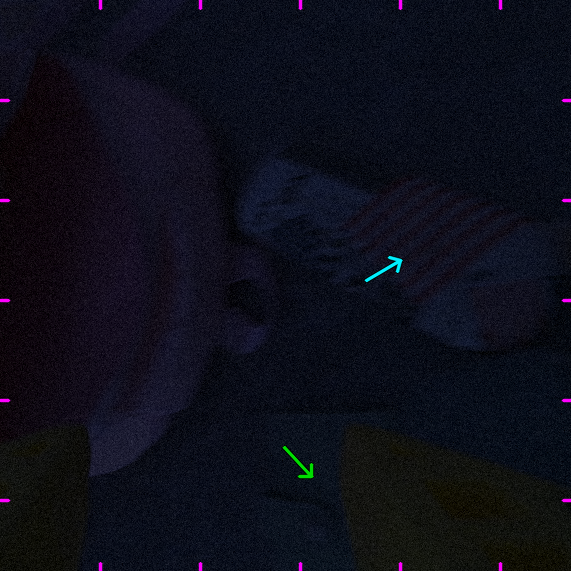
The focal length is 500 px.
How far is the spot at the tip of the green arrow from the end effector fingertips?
0.176 m
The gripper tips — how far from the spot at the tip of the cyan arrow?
0.146 m
